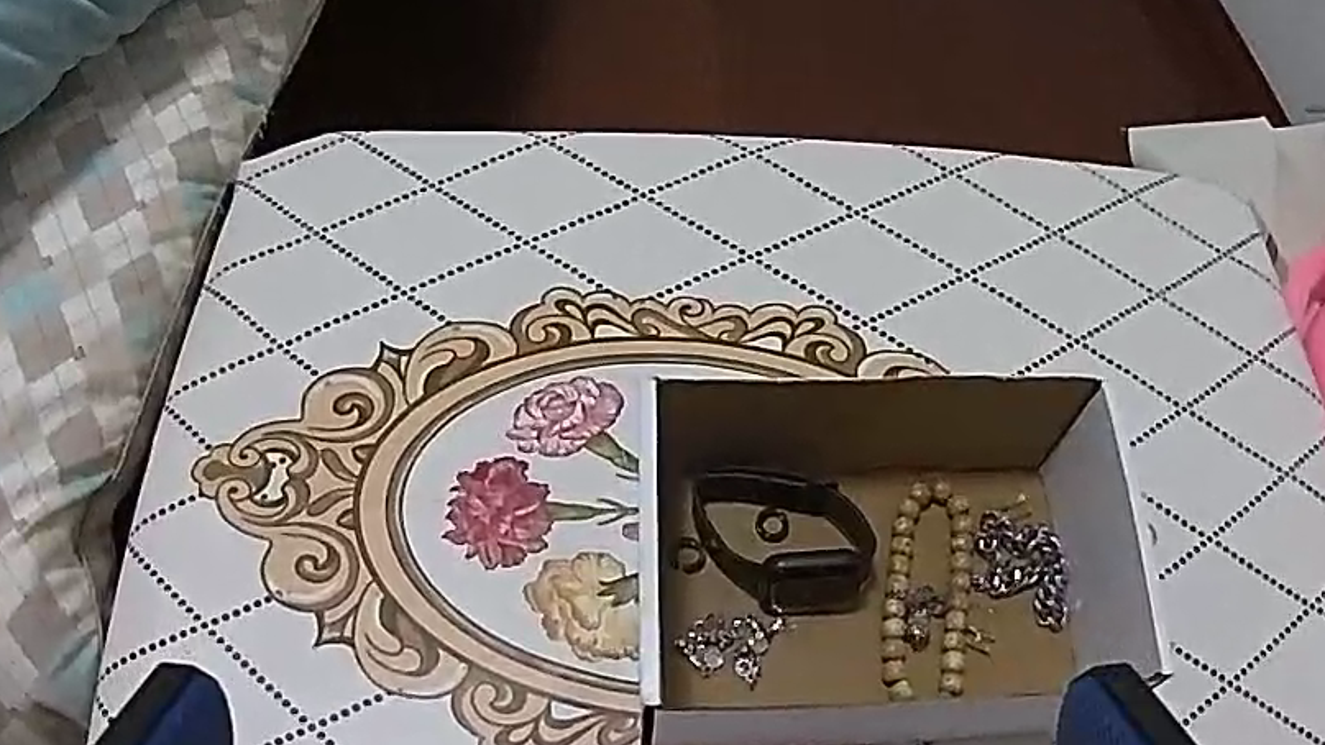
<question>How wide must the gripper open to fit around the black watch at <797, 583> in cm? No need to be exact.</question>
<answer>Roughly 7 centimeters</answer>
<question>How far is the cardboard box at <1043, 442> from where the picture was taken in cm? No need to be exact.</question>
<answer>Roughly 39 centimeters</answer>
